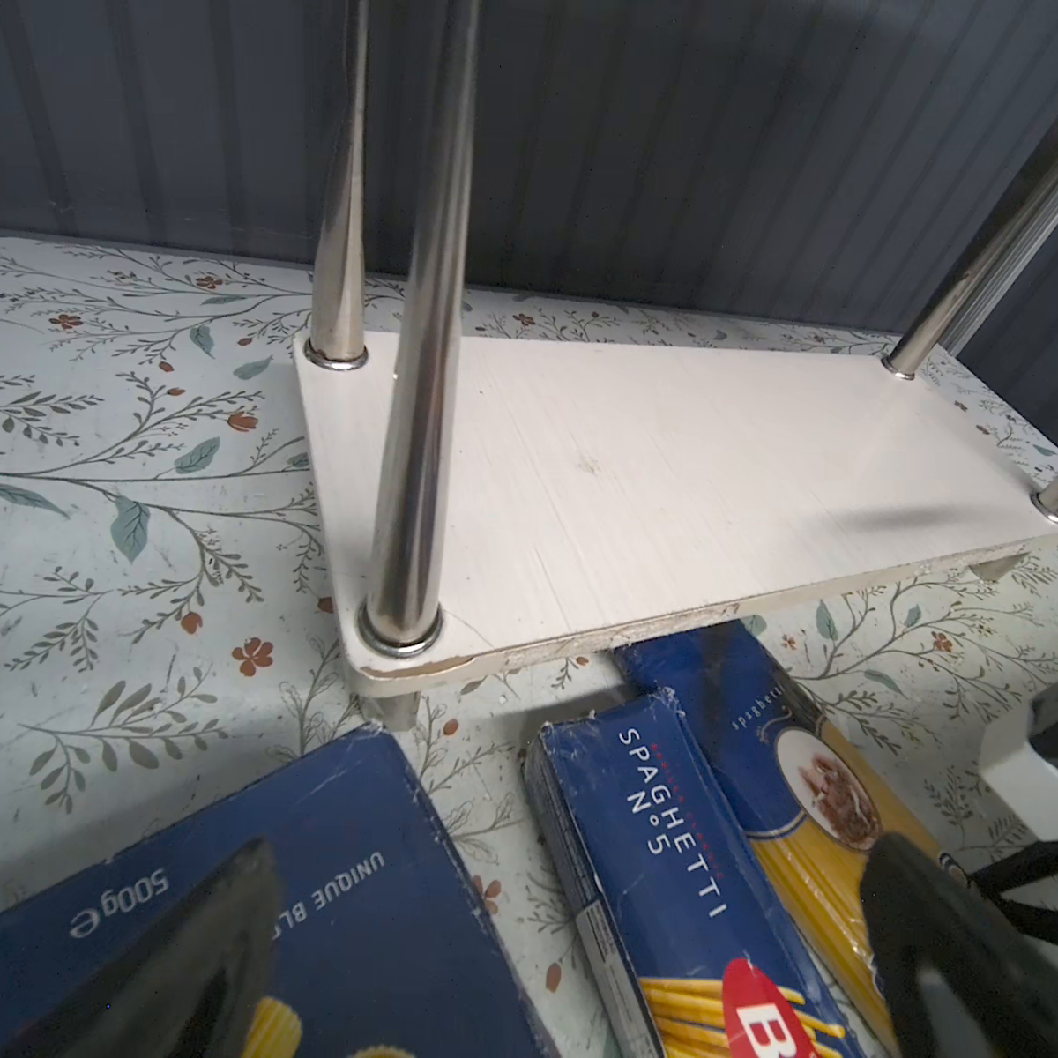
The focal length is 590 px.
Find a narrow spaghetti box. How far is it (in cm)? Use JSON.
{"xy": [708, 982], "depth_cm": 19.0}
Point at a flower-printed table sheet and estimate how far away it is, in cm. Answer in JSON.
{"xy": [33, 651], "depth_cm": 23.5}
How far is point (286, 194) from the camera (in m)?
0.473
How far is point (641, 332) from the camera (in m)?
0.571
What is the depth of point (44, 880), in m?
0.192
